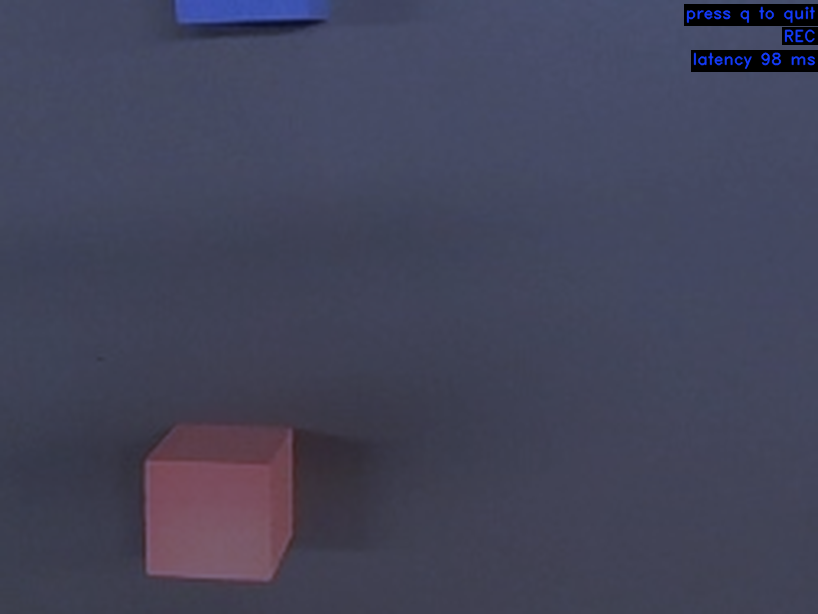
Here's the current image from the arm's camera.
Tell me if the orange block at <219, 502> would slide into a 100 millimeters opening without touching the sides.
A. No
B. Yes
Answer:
B
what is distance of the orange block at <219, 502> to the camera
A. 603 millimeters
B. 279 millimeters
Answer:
A
